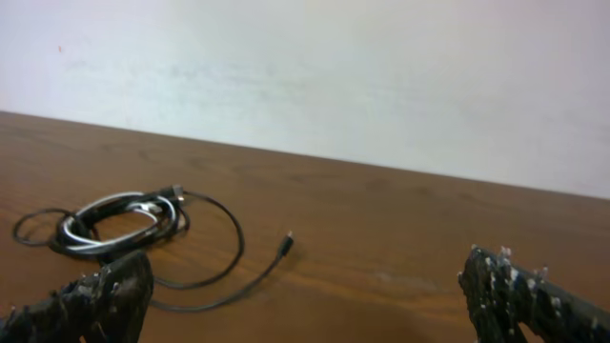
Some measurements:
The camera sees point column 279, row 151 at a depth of 65.4 cm.
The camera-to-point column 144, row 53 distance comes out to 63.1 cm.
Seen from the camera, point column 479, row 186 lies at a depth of 57.1 cm.
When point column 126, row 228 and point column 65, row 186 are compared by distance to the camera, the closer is point column 126, row 228.
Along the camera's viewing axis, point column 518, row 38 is 48.9 cm out.
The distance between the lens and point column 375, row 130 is 59.8 cm.
